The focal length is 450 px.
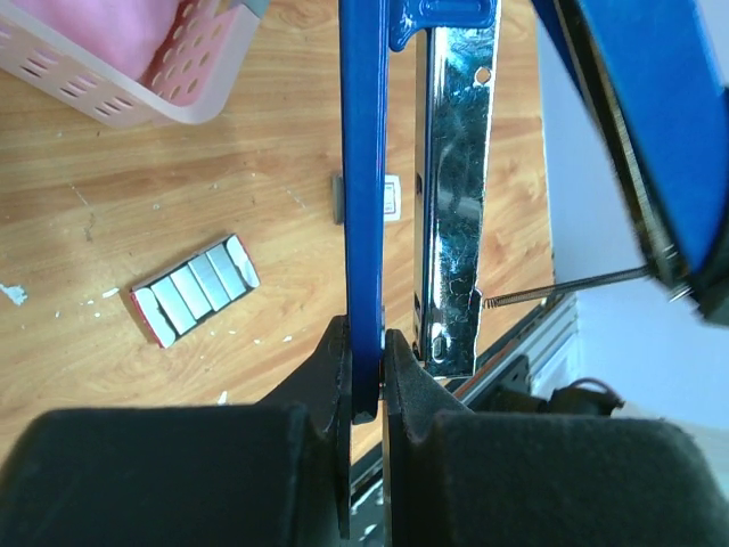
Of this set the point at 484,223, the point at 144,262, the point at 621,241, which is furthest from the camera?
the point at 621,241

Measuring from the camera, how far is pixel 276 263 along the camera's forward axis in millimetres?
320

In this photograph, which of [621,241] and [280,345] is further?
[621,241]

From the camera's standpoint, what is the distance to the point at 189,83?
196 mm

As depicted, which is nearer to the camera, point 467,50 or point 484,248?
point 467,50

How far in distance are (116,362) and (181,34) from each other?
0.18 m

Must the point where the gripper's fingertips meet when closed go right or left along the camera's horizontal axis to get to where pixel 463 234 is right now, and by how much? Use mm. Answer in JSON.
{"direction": "right", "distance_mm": 24}

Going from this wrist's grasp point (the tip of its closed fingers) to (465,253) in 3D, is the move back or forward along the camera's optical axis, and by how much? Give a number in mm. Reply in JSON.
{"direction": "back", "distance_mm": 34}

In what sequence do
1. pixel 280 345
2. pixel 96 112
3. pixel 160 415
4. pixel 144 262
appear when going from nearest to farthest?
pixel 160 415 → pixel 96 112 → pixel 144 262 → pixel 280 345

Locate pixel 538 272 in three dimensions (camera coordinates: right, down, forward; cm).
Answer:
(24.3, -0.7, 64.8)

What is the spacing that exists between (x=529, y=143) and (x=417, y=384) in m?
0.58

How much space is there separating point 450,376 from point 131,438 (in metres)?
0.10

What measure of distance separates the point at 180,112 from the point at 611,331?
30.34 inches

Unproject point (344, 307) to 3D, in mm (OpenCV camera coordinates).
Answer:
(-22, 25, 370)

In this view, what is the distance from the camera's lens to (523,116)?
578 mm

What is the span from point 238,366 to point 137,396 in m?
0.07

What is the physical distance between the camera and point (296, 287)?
33.4 cm

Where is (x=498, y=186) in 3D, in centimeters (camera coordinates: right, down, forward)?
(15.5, -11.1, 54.3)

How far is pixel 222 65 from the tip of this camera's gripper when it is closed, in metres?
0.13

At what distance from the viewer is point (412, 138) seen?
419mm

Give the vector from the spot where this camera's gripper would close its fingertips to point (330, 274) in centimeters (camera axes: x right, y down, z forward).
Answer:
(-3.2, -2.1, 20.8)

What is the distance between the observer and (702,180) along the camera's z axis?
4.21 inches

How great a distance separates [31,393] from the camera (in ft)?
0.72

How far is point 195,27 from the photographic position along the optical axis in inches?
8.63

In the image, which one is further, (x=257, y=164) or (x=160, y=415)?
(x=257, y=164)

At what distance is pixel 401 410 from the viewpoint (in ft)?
0.25

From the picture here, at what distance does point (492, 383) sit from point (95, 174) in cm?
48.3
